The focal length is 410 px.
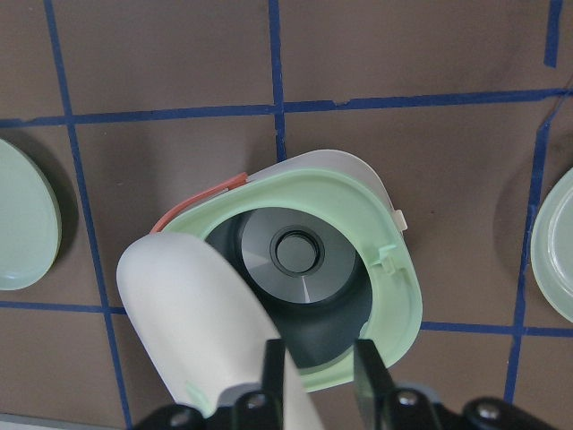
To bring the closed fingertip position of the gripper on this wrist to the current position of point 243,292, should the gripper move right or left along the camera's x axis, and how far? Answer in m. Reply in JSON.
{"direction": "left", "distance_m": 0.037}

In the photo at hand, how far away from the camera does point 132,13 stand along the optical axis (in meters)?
0.413

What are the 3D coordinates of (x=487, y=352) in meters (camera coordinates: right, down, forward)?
(0.211, 0.151, 0.445)

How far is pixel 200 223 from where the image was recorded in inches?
11.55

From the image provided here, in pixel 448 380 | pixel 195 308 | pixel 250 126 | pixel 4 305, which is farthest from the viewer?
pixel 4 305

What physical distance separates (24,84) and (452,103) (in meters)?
0.455

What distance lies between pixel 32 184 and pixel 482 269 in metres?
0.516

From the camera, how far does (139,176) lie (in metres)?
0.466

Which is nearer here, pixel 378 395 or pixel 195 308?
pixel 378 395

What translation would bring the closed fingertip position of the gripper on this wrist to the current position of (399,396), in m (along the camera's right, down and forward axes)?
(0.019, -0.010, -0.046)

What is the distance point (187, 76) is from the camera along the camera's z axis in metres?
0.422

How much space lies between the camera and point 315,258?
0.379 meters

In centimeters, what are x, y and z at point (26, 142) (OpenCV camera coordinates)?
(-31.0, -8.1, 48.1)

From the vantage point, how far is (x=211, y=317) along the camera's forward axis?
0.212 m

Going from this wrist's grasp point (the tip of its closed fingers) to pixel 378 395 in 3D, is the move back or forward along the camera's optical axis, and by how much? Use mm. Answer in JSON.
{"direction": "back", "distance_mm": 39}

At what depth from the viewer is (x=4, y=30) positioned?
0.443 meters

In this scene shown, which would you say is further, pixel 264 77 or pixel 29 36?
pixel 29 36

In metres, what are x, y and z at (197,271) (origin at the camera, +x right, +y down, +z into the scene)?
(-0.051, 0.032, 0.226)

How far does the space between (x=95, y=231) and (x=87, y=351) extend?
182 mm

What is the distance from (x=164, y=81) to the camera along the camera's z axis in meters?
0.428

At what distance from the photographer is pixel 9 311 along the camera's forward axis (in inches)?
22.35

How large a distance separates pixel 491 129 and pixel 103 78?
394 millimetres

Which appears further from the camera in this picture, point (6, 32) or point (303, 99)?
point (6, 32)

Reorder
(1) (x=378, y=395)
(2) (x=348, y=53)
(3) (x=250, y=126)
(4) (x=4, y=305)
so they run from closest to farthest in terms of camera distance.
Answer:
(1) (x=378, y=395), (2) (x=348, y=53), (3) (x=250, y=126), (4) (x=4, y=305)

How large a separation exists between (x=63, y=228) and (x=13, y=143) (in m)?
0.113

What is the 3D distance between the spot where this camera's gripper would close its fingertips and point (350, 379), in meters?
0.158

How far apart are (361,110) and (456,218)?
142 millimetres
